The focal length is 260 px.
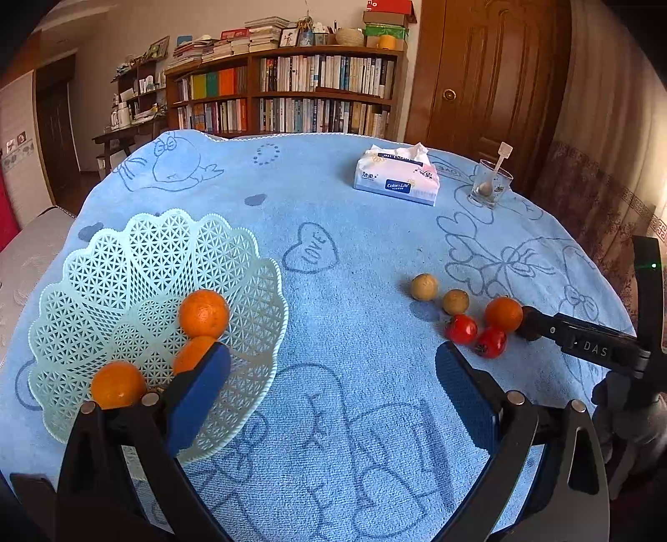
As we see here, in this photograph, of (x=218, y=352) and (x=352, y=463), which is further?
(x=352, y=463)

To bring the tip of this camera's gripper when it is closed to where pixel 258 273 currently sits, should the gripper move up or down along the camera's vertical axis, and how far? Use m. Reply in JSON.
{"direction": "up", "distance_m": 0.034}

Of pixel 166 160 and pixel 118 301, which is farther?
pixel 166 160

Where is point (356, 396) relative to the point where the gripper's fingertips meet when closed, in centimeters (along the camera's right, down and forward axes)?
(1.8, 5.2, 3.4)

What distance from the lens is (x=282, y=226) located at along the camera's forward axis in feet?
0.961

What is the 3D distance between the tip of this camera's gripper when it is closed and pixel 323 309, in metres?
0.087

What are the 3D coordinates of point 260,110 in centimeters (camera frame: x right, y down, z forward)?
(-42.7, -98.4, 128.5)

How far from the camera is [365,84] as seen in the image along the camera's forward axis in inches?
40.12

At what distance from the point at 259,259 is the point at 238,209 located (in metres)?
0.157

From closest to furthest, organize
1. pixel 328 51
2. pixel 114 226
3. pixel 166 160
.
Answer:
pixel 114 226
pixel 166 160
pixel 328 51

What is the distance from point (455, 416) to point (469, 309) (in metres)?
0.115

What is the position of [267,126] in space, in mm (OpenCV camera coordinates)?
(-381, -882, 1338)

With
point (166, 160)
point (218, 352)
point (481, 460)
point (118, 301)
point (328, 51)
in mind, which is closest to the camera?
point (218, 352)

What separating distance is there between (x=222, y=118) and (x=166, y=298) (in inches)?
66.76

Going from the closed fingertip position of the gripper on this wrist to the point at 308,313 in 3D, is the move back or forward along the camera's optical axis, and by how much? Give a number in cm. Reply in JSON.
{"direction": "forward", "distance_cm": 8.1}

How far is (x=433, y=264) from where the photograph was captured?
0.275m

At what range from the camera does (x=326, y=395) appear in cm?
16.3

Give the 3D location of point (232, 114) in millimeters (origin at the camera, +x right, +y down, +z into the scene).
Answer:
(-641, -1029, 1350)

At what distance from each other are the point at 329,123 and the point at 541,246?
123.3 centimetres

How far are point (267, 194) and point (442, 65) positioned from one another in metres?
1.336

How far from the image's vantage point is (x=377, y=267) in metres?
0.263

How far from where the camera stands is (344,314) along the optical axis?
0.216 metres

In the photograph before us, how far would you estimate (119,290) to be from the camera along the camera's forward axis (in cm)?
18.0

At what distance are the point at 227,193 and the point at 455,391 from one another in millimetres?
365

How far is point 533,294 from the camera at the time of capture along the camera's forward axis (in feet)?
0.825

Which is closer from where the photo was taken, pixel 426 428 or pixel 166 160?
pixel 426 428

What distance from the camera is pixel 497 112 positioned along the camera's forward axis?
3.181 ft
